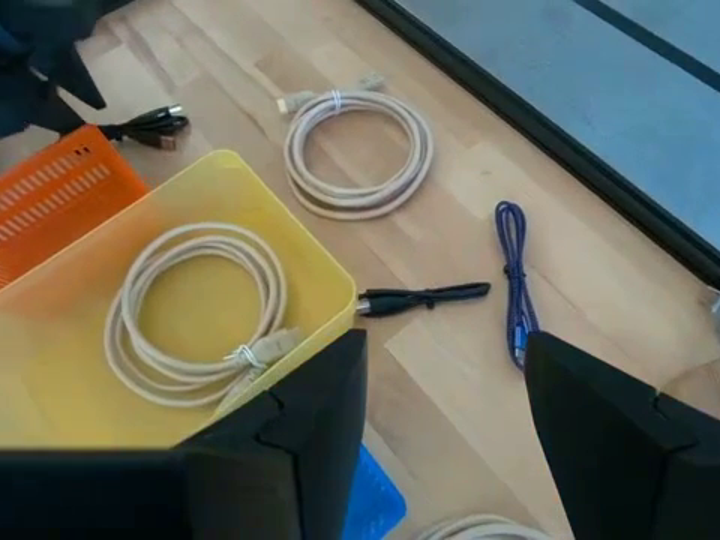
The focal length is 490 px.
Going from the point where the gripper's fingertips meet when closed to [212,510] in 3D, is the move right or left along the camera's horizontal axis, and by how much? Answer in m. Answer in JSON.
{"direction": "left", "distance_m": 0.032}

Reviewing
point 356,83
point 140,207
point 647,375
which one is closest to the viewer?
point 647,375

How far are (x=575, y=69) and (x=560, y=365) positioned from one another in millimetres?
1786

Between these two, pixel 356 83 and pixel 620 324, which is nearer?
pixel 620 324

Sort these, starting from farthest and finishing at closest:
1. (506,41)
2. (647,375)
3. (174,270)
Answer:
(506,41) > (174,270) > (647,375)

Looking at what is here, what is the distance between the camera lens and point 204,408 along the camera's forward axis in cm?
39.2

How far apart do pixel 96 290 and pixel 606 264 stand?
437 millimetres

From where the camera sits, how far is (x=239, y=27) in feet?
1.897

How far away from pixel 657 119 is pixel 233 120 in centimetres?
146.7

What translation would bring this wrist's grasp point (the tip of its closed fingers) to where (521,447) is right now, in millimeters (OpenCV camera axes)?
(100, 115, 247)

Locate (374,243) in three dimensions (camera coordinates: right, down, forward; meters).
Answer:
(0.014, -0.024, 0.440)

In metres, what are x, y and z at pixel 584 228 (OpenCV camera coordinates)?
(0.203, -0.037, 0.421)

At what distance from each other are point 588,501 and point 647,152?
1631mm

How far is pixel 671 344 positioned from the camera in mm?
370

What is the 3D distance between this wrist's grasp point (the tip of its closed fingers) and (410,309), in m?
0.304

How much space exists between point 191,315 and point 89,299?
8.7 centimetres

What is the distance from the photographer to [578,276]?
404 mm

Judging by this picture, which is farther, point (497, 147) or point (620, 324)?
point (497, 147)

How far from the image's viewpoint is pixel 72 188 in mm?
478

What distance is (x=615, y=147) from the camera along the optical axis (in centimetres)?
143.1

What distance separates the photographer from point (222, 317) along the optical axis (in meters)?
0.423

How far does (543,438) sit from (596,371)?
0.070 ft

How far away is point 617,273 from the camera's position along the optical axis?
1.314ft

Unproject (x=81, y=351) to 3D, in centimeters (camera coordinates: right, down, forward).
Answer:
(-23.0, 6.8, 42.6)

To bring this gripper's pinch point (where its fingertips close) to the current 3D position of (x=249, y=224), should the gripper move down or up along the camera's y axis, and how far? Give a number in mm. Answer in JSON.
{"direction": "up", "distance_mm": 59}

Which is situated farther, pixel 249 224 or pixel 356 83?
pixel 356 83

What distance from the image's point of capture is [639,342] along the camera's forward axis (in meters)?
0.374
